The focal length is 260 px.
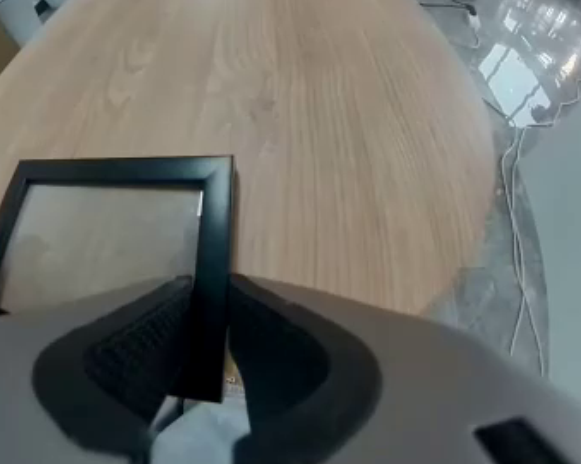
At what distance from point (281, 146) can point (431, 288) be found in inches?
4.17

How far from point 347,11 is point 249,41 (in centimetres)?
10.8

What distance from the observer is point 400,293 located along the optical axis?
0.127m

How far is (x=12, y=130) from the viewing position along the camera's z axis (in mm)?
122

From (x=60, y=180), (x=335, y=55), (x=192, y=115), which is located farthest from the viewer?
(x=335, y=55)

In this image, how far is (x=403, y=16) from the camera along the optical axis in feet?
0.650

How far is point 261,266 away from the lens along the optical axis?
0.406ft

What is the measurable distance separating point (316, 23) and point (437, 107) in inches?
4.89

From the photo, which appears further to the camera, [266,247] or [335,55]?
[335,55]

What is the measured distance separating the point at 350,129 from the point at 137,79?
0.532 ft

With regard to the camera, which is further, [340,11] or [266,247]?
[340,11]

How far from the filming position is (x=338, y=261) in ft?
0.422

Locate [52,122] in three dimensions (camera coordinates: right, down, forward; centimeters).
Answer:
(-18.2, -7.6, 13.0)

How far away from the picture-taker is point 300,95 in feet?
0.510

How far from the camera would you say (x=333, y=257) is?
0.129 meters

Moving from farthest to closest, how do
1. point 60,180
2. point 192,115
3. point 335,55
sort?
point 335,55 > point 192,115 > point 60,180

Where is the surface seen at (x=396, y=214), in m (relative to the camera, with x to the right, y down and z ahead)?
(0.055, -0.007, 0.138)

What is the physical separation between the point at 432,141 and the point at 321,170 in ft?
0.252

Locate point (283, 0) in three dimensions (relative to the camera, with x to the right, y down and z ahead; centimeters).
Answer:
(0.9, -22.3, 19.3)

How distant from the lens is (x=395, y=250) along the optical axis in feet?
0.436

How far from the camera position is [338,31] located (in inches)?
7.12

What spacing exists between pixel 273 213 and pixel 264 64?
0.116 m
